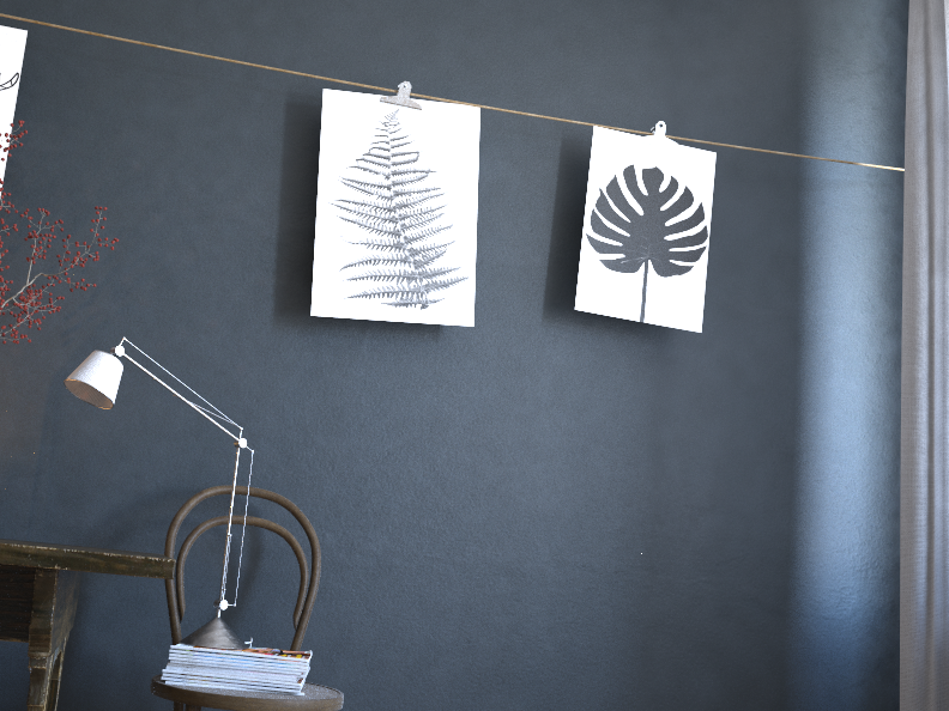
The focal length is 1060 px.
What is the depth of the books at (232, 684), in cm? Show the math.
Opposite edges: (162, 681), (304, 685)
Actual size ≈ 32.5 cm
Size in pixels = √((304 - 162)² + (685 - 681)²) = 142 px
Depth = focal length × actual size / size in pixels = 1060 × 32.5 / 142 = 242.6 cm
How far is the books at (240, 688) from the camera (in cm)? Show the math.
Opposite edges: (161, 683), (303, 693)
Actual size ≈ 32.5 cm
Size in pixels = √((303 - 161)² + (693 - 683)²) = 142 px
Depth = focal length × actual size / size in pixels = 1060 × 32.5 / 142 = 242.6 cm
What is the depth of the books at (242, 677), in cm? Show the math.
Opposite edges: (162, 673), (305, 673)
Actual size ≈ 33.0 cm
Size in pixels = 305 - 162 = 143 px
Depth = focal length × actual size / size in pixels = 1060 × 33.0 / 143 = 244.6 cm
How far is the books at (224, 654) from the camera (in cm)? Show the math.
Opposite edges: (169, 653), (310, 657)
Actual size ≈ 32.5 cm
Size in pixels = √((310 - 169)² + (657 - 653)²) = 141 px
Depth = focal length × actual size / size in pixels = 1060 × 32.5 / 141 = 244.3 cm
